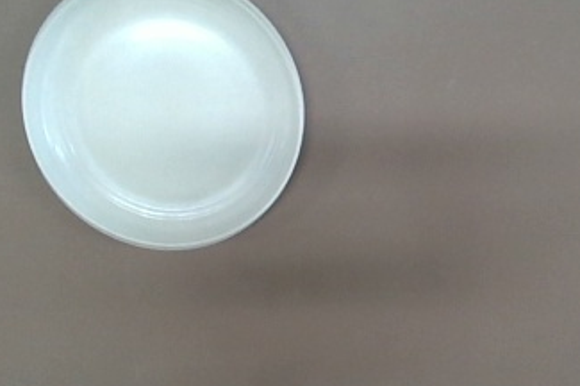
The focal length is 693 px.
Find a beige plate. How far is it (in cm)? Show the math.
Position in the image: (162, 107)
Endpoints: (22, 107), (303, 107)
Apparent size = 303 − 22 = 281 px
Physical size ≈ 19.8 cm
Distance = focal length × physical size / apparent size = 693 × 19.8 / 281 = 48.8 cm
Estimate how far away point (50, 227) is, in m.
0.538
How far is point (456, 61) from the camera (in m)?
0.504
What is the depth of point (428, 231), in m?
0.546
